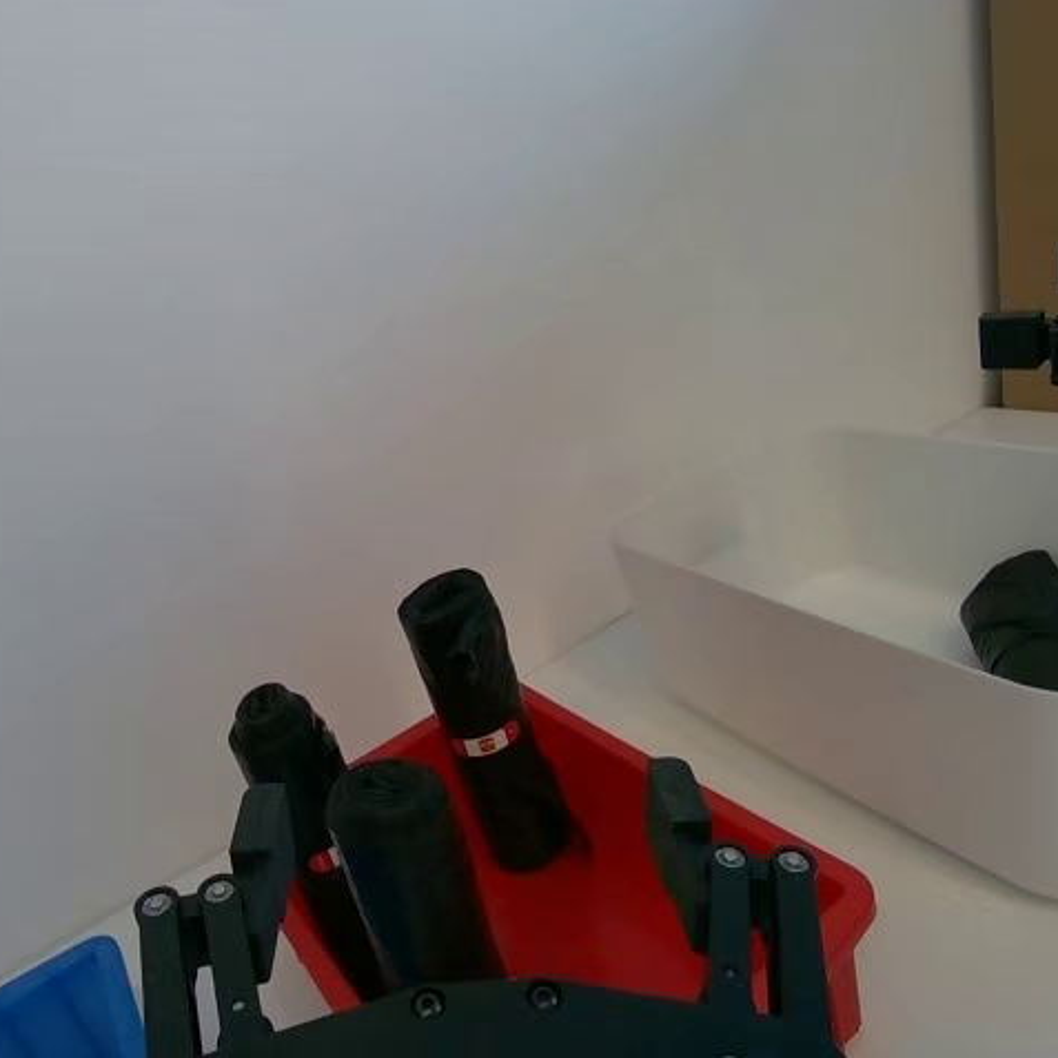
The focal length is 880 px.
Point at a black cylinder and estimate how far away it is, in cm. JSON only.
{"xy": [451, 615], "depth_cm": 39.3}
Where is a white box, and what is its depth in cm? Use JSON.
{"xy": [799, 580], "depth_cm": 61.5}
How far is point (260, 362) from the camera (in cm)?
50.2
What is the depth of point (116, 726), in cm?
49.8
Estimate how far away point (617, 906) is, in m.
0.417
